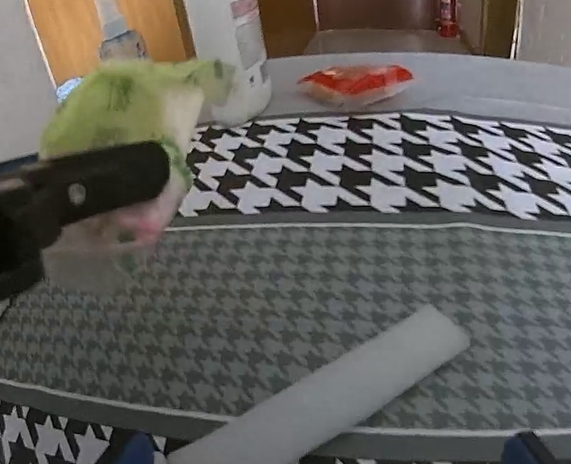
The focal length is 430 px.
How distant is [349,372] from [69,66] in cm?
167.5

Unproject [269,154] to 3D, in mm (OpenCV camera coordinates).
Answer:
(-11, -50, 270)

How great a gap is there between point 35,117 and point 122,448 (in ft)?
0.696

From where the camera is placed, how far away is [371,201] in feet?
0.707

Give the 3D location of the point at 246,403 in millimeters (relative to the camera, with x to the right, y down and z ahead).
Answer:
(-14, 59, 139)

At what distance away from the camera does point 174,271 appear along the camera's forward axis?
0.652ft

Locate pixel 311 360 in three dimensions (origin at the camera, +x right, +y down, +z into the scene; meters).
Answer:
(0.009, 0.046, 0.149)

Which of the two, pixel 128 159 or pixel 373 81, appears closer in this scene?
pixel 128 159

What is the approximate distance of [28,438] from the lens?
13.9 centimetres

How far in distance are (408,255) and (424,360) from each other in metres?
0.059

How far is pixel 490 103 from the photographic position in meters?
0.295

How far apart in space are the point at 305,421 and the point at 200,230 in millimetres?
125

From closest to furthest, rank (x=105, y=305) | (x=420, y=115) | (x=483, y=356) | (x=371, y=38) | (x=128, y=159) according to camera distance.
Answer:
(x=128, y=159), (x=483, y=356), (x=105, y=305), (x=420, y=115), (x=371, y=38)

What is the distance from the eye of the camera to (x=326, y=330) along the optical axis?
15.7cm

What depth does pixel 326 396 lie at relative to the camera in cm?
12.7

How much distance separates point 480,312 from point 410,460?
67mm

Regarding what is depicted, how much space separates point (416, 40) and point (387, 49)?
1.208ft

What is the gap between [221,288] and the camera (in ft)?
0.604

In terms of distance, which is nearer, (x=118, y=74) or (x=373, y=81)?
(x=118, y=74)

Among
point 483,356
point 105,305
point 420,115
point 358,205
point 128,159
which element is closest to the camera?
point 128,159

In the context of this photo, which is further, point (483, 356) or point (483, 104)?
point (483, 104)

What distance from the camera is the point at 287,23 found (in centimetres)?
252.5

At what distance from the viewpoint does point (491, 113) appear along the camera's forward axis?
282 millimetres
